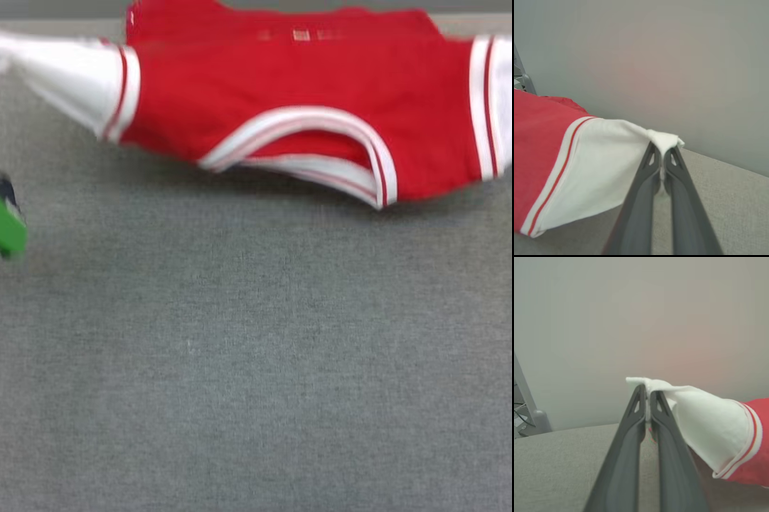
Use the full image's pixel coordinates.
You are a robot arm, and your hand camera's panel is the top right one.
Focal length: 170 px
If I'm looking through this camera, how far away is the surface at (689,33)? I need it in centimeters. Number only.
37.4
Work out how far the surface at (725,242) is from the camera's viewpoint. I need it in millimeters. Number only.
215
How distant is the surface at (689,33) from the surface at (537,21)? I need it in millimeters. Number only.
493
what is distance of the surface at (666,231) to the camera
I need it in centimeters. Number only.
22.2
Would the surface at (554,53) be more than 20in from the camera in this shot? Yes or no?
yes
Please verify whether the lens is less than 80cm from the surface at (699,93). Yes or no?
yes
